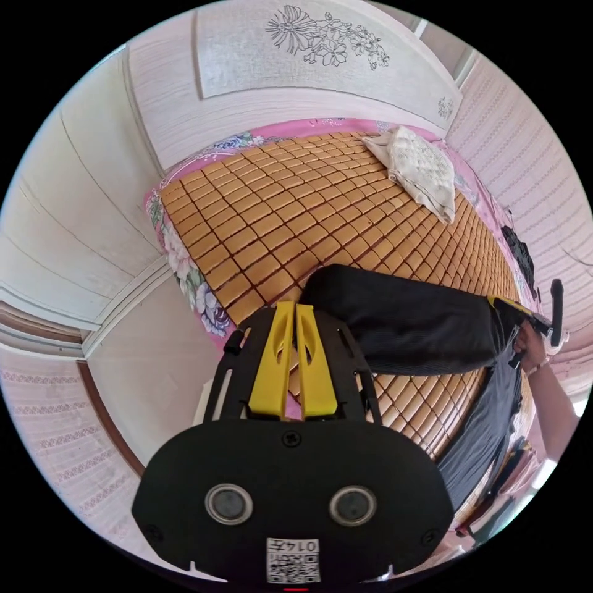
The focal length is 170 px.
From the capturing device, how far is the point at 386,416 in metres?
0.22

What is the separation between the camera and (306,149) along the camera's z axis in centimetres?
35.0

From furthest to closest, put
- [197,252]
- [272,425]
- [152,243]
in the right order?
[152,243] > [197,252] > [272,425]

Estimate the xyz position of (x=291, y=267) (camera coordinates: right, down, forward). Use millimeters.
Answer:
(-11, -52, 256)

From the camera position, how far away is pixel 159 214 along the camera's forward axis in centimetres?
28.0

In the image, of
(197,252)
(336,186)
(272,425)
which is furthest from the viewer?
(336,186)

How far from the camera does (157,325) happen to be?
83.1 cm

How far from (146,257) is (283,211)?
96.6cm

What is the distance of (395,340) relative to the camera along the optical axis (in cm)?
24.7

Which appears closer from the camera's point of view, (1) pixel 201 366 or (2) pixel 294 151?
(2) pixel 294 151

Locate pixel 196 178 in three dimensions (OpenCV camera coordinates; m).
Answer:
(-0.217, -0.262, 0.276)

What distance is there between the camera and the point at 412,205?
36.2 centimetres

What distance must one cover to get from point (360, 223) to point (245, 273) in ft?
0.76

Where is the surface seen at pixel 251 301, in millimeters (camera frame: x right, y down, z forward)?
(-66, -1, 235)

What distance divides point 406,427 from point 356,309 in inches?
9.08

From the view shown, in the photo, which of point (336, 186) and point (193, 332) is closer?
point (336, 186)

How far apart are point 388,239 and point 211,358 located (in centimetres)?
94.1

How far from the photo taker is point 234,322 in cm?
22.5

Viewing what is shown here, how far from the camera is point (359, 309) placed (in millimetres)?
251

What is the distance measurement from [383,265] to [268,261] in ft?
0.66

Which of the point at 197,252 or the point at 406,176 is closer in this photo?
the point at 197,252

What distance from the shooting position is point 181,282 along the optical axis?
0.27m

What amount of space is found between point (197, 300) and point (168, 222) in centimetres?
16.9
